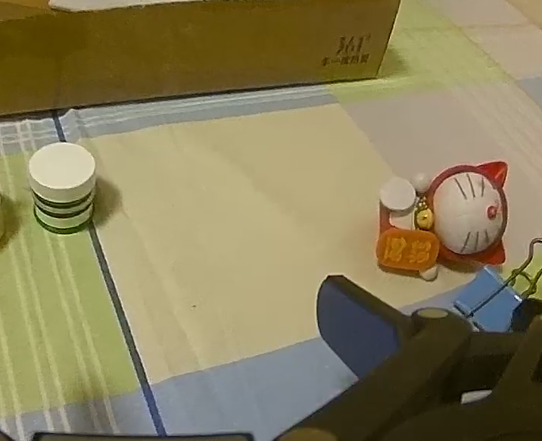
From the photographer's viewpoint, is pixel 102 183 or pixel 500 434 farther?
pixel 102 183

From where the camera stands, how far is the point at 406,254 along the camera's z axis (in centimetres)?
26.2

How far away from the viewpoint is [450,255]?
0.268 m

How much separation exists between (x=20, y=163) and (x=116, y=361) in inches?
4.92

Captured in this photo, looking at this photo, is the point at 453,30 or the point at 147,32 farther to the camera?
the point at 453,30

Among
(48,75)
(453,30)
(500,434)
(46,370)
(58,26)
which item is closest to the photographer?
(500,434)

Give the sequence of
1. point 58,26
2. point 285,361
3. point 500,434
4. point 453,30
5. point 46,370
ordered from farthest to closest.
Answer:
1. point 453,30
2. point 58,26
3. point 285,361
4. point 46,370
5. point 500,434

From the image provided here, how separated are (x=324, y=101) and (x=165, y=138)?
0.108 metres

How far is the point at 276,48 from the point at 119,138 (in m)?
0.107

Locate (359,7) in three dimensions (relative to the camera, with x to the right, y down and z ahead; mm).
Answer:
(58, -126, 325)

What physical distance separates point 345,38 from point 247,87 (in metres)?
0.070

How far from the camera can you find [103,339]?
8.79 inches

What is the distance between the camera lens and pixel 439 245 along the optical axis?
26.7cm

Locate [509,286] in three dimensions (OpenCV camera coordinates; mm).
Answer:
(115, 34, 254)

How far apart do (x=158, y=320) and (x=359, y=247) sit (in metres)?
0.105

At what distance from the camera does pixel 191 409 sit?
0.211 m

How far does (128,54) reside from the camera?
0.288 metres

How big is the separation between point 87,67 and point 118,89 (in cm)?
2.5

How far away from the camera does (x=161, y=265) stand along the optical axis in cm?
25.2

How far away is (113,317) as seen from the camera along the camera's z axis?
0.231m

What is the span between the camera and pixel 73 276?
0.241m

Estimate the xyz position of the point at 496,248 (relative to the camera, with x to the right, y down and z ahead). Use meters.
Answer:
(0.116, 0.017, 0.272)

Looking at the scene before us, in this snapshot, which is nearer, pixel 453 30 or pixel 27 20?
pixel 27 20
